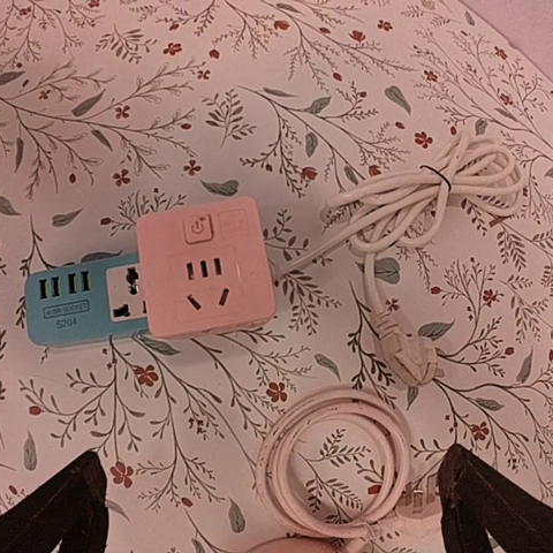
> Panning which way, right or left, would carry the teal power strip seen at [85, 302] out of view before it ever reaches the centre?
right
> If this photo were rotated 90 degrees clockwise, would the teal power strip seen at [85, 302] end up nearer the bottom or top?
top
